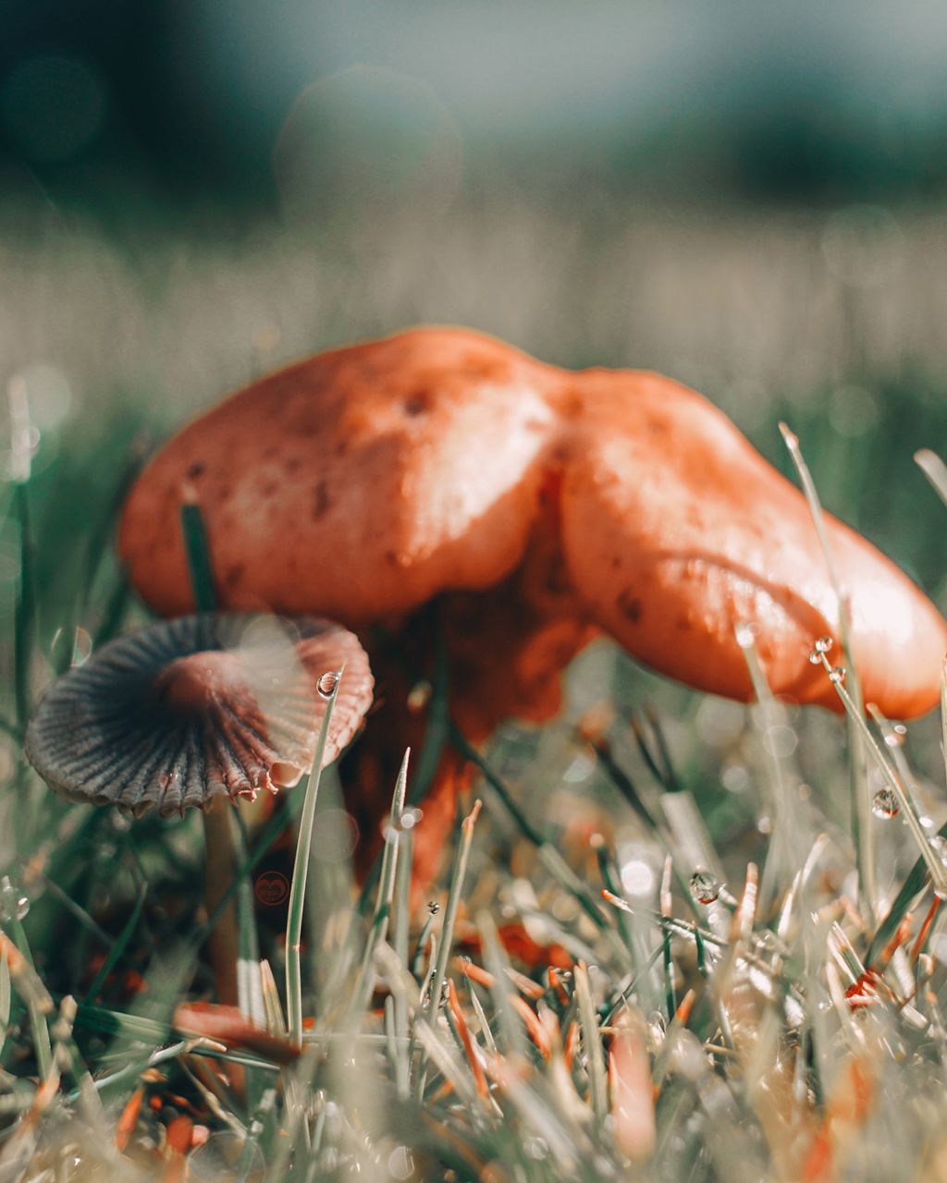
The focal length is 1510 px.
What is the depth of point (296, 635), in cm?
10.4
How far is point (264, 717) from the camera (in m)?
0.097
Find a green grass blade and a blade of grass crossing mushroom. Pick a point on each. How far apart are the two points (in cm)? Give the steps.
Green grass blade: pixel (301, 880), depth: about 8.7 cm
Blade of grass crossing mushroom: pixel (843, 632), depth: about 9.7 cm
Difference across the image: about 3.7 cm
Depth difference = 9.7 - 8.7 = 1.0 cm
Distance = sqrt(difference across the image^2 + depth difference^2) = sqrt(3.7^2 + 1.0^2) = 3.8 cm
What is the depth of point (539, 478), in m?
0.107
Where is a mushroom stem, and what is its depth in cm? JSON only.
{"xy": [214, 898], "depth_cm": 10.2}
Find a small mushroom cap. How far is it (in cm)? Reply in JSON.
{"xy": [353, 481], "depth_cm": 10.4}
